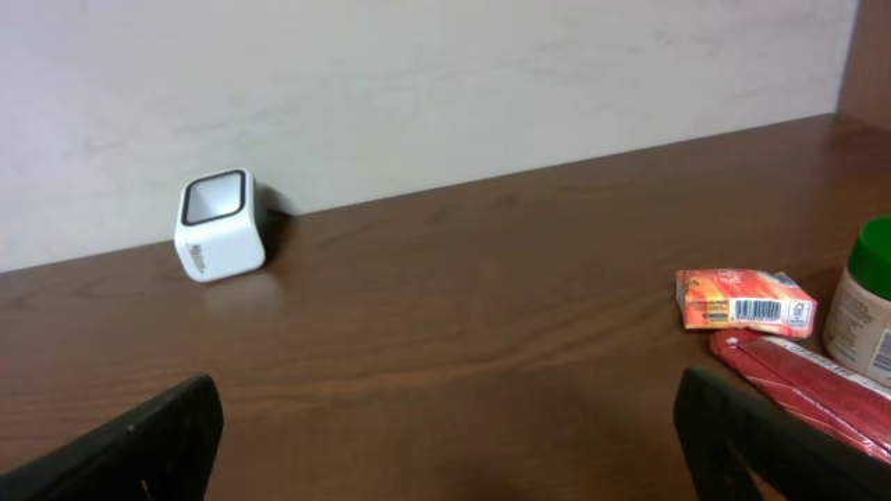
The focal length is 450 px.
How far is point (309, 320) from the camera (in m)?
0.410
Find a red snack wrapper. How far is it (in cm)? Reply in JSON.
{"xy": [827, 395], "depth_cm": 23.8}
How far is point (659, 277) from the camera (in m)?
0.371
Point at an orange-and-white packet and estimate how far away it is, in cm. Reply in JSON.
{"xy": [728, 298], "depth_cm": 29.2}
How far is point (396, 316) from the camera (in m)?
0.391
